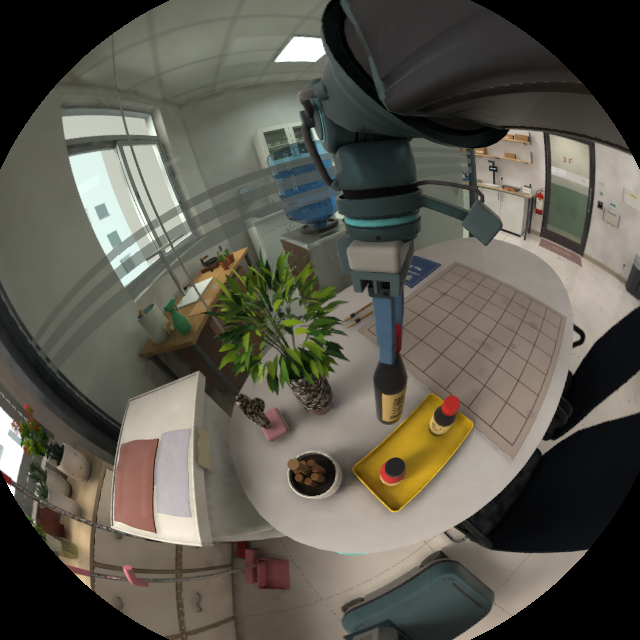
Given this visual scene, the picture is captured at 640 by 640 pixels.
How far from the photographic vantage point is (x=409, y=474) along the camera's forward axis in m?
0.310

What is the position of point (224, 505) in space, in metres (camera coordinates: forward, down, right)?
(0.340, 0.449, -0.231)

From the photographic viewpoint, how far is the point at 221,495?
0.356 meters

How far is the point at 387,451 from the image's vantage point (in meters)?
0.361

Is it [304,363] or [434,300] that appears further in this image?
[434,300]

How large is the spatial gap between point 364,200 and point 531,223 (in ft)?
15.621

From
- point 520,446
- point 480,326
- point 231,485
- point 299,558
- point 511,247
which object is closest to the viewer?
point 520,446

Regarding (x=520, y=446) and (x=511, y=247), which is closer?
(x=520, y=446)

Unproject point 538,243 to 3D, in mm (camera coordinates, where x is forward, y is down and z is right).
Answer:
(2064, -1295, 3698)

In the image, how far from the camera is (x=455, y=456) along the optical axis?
1.000 ft

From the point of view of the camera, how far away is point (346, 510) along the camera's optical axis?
28.8 cm

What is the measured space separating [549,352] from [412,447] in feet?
1.667

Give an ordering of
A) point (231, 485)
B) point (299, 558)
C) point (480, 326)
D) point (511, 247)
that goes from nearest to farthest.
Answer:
point (231, 485)
point (480, 326)
point (299, 558)
point (511, 247)

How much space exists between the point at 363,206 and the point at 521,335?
667mm

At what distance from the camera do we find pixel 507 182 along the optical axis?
88.41 inches

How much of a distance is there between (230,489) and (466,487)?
55.8 centimetres

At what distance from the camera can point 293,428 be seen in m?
0.457

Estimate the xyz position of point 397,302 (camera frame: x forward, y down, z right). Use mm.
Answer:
(222, -19, 85)

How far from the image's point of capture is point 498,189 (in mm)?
2156

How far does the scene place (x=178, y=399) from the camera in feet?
1.574

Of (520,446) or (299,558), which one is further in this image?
(299,558)

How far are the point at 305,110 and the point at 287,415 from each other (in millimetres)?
548

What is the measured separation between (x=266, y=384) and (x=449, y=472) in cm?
51.2
